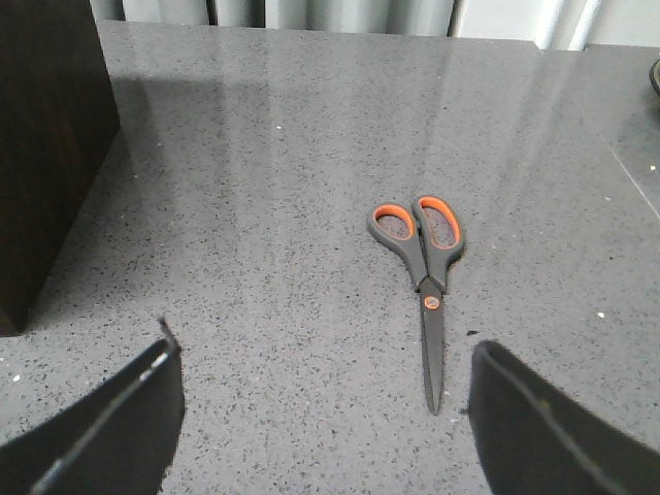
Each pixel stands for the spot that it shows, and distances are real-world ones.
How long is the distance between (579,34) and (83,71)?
0.597 metres

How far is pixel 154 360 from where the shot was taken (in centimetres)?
10.2

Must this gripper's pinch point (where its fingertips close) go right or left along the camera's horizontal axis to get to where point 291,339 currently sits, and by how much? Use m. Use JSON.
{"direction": "left", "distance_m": 0.029}

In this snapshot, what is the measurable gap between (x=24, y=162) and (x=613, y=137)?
1.754 feet

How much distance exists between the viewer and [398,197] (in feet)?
1.458

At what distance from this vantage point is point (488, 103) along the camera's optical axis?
22.41 inches

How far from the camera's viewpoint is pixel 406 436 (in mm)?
292

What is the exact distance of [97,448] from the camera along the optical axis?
7.6cm

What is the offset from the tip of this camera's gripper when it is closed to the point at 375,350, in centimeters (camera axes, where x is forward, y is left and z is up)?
(21.5, -2.7, -4.3)

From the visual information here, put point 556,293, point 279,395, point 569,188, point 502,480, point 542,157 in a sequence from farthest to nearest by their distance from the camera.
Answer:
point 542,157 > point 569,188 > point 556,293 > point 279,395 > point 502,480

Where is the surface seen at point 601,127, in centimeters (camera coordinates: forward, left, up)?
(54.5, -28.6, 11.7)

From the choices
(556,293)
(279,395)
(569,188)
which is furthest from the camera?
(569,188)

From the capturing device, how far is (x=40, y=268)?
0.347 metres

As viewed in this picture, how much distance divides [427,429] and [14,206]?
0.284m

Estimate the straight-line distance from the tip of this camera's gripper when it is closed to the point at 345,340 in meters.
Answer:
0.221

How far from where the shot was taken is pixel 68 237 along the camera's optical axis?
1.266 feet

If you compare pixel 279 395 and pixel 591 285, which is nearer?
pixel 279 395

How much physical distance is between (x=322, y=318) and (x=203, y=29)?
48.0 cm

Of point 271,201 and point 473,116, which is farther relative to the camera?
point 473,116

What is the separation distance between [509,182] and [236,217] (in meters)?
0.251

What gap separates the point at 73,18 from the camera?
1.257ft

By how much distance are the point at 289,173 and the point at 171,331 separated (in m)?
0.186

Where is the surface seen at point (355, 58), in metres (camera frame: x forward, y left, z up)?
(0.629, -0.026, 0.222)

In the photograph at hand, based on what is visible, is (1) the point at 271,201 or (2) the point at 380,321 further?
(1) the point at 271,201

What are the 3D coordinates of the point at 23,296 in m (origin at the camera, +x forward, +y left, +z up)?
(0.328, 0.200, -0.038)

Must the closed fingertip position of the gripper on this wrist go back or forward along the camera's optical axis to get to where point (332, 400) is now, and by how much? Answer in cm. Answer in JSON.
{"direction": "forward", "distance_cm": 18.8}

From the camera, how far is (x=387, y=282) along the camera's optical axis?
37.4cm
